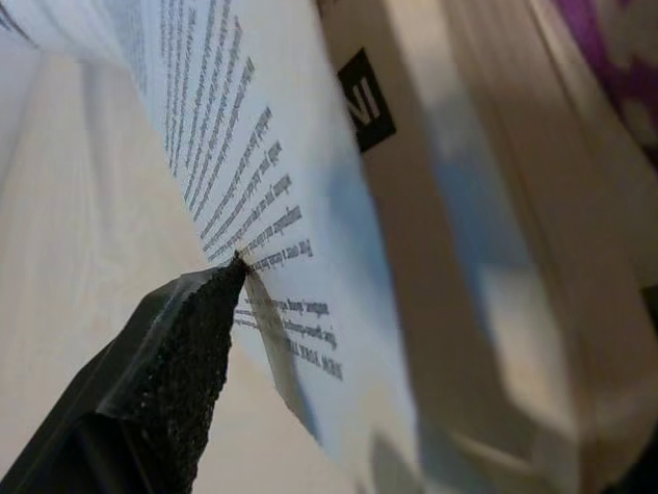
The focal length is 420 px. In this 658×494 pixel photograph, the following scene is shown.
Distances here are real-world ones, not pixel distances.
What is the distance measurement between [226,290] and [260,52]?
0.050m

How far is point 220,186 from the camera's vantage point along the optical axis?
108 mm

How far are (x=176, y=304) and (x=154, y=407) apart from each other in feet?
0.056

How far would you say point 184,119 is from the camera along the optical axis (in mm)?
114

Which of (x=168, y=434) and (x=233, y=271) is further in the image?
(x=233, y=271)

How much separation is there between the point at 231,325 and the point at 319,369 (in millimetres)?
23

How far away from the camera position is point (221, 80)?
0.081 m

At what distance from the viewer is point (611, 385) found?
0.062 metres

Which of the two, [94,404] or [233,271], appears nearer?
[94,404]

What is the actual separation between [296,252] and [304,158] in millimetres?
21

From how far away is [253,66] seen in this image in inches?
2.66

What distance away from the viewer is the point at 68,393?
6.4 centimetres

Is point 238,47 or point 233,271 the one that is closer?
point 238,47

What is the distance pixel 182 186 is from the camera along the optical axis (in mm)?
164

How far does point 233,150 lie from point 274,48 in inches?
1.31

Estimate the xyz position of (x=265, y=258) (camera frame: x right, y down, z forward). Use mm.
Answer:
(-15, 3, 97)

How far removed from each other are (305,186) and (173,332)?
3.2 centimetres

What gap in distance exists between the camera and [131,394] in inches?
2.32

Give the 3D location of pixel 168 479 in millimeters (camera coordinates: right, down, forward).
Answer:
(-24, 35, 64)

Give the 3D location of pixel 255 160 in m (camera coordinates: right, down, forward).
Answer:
(-0.014, -0.017, 0.082)

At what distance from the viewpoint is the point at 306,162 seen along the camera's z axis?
0.208ft

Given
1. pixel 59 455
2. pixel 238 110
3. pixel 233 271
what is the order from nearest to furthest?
pixel 59 455 → pixel 238 110 → pixel 233 271

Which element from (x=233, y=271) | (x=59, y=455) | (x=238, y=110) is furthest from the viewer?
(x=233, y=271)
